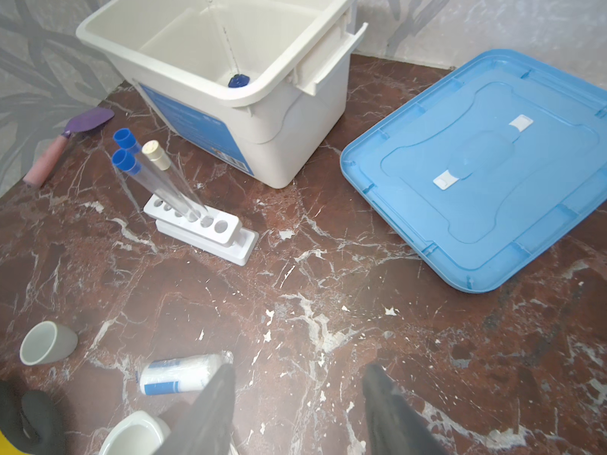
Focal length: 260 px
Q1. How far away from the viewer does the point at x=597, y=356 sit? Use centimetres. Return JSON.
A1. {"answer_cm": 24.9}

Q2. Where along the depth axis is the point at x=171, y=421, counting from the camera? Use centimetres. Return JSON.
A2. {"answer_cm": 27.3}

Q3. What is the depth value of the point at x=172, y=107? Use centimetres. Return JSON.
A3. {"answer_cm": 34.1}

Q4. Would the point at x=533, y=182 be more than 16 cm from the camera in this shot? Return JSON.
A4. {"answer": true}

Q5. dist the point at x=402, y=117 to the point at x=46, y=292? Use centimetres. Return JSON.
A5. {"answer_cm": 58.9}

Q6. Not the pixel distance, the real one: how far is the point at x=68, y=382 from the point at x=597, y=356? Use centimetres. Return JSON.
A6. {"answer_cm": 57.4}

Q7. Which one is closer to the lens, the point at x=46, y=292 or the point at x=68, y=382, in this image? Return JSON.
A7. {"answer": "point at x=68, y=382"}

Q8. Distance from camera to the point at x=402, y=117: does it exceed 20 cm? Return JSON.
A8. {"answer": true}

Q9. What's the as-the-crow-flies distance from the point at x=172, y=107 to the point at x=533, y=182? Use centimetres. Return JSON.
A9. {"answer_cm": 47.1}

